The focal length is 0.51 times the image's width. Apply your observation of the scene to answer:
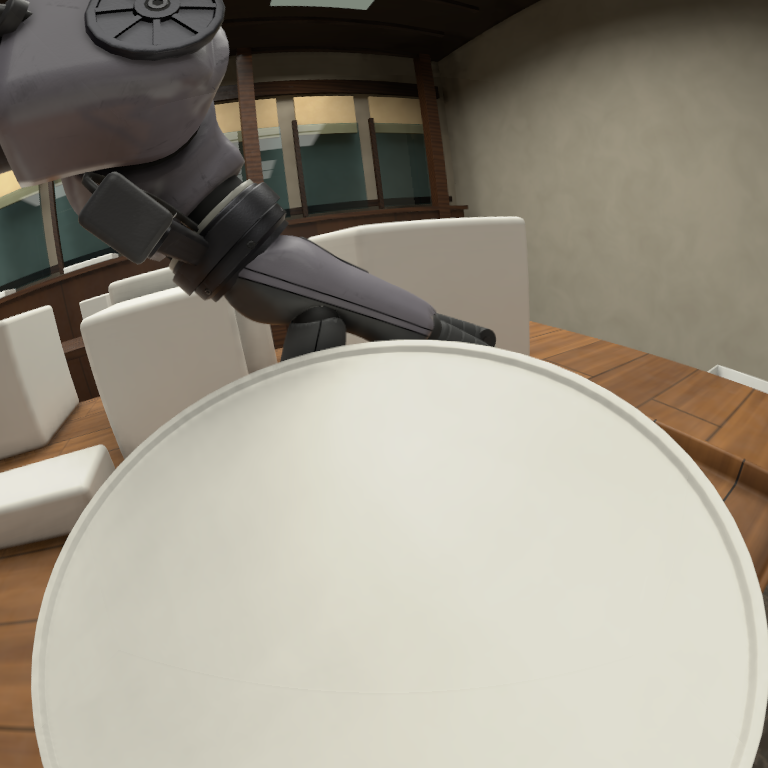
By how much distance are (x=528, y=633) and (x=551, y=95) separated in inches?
170.06

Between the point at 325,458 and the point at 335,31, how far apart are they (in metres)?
4.874

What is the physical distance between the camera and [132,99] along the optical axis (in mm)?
74

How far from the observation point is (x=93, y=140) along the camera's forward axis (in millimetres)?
83

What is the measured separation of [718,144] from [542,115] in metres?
1.872

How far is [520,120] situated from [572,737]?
4605 mm

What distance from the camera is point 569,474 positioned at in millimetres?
103

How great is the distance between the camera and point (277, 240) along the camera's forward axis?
0.166m

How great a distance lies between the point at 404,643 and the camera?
0.077m

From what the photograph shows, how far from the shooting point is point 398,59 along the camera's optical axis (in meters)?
3.882

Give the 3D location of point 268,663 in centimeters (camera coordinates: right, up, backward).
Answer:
(-2.8, -6.8, -7.6)

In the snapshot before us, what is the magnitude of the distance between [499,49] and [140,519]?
502.3cm

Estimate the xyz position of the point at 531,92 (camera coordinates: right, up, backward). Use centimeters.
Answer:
(151.4, 299.2, -306.2)

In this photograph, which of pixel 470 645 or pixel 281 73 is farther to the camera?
pixel 281 73

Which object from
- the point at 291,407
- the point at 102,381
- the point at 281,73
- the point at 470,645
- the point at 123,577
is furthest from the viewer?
the point at 281,73

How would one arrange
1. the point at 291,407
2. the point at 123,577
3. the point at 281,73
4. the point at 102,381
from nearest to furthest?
the point at 123,577 < the point at 291,407 < the point at 102,381 < the point at 281,73

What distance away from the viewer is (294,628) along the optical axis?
0.270ft

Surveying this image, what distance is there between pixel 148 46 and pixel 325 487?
0.459 ft

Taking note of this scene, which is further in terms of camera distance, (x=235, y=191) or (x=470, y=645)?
(x=235, y=191)

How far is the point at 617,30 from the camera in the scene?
191.5 centimetres

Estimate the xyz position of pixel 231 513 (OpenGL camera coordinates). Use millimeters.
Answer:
(-47, -40, -112)

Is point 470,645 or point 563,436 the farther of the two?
point 563,436

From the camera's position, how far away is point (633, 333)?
3010 mm
